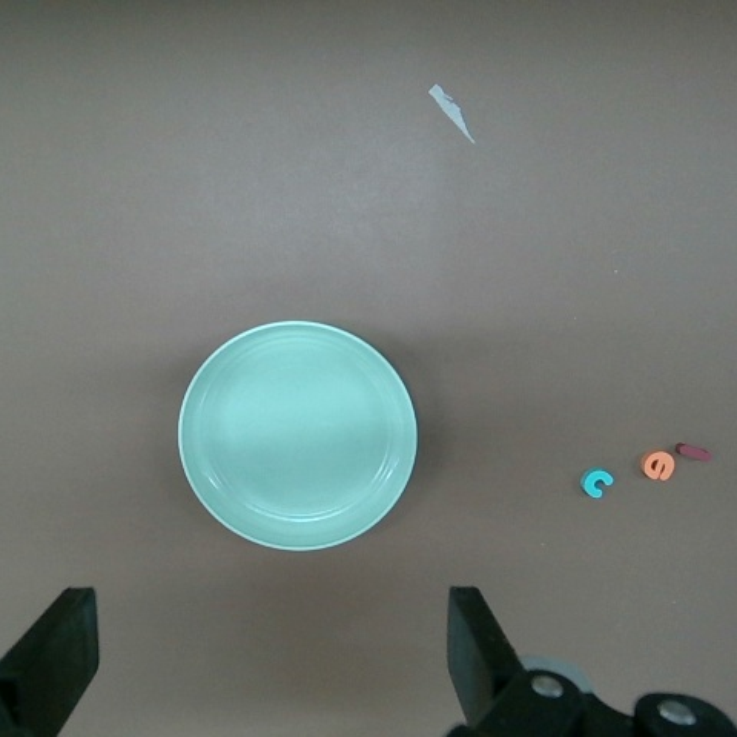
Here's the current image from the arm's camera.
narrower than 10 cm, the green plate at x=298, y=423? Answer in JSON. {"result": false}
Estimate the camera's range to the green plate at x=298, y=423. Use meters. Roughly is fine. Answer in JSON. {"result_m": 0.51}
